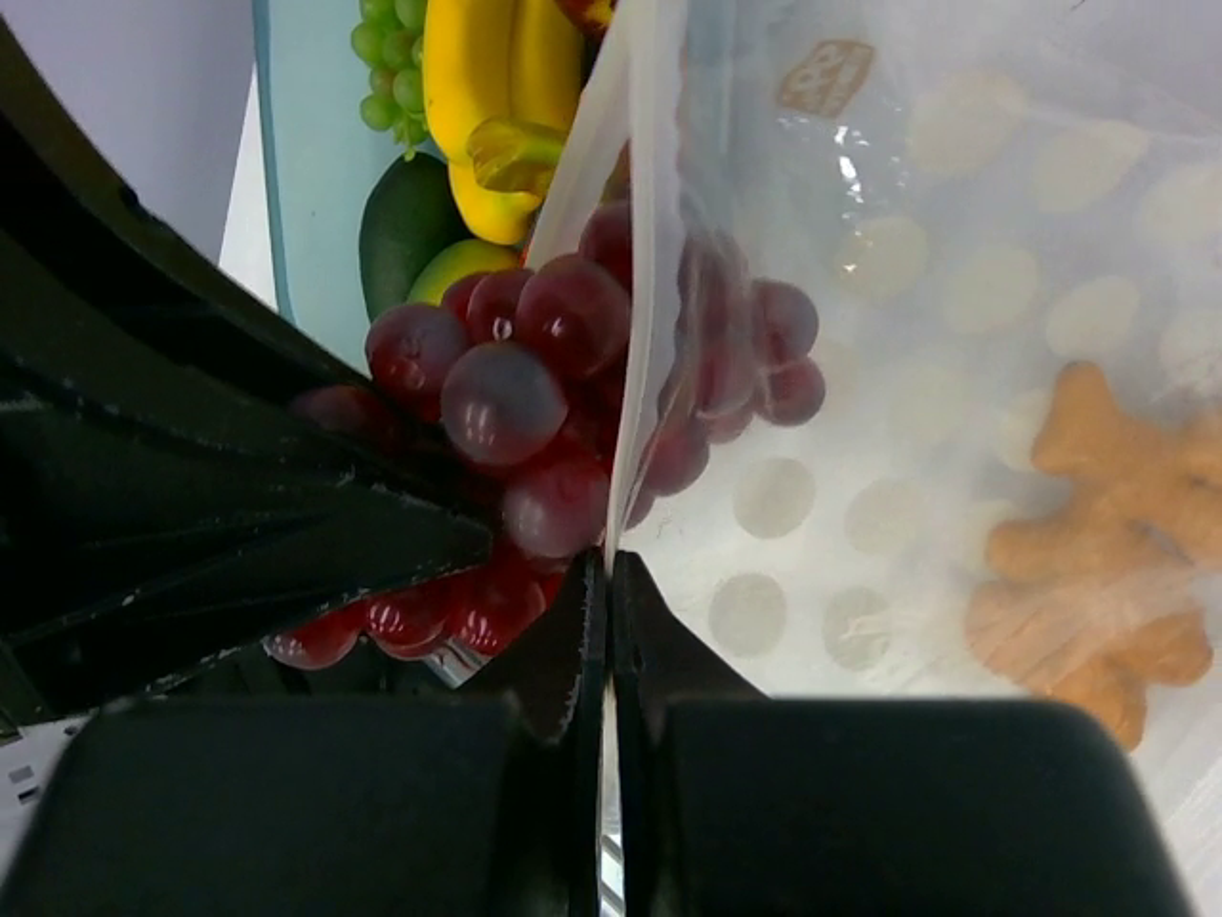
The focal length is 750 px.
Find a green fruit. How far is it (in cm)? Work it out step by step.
Location: (472, 256)
Edge pixels: (411, 289), (503, 247)
Span in the image = sqrt((503 - 411)^2 + (289 - 247)^2) = 101 px
Physical span: about 4.9 cm
Depth = focal length * physical span / span in the image = 750 * 4.9 / 101 = 36.4 cm
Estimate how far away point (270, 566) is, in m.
0.13
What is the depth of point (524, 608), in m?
0.15
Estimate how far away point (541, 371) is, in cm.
12.7
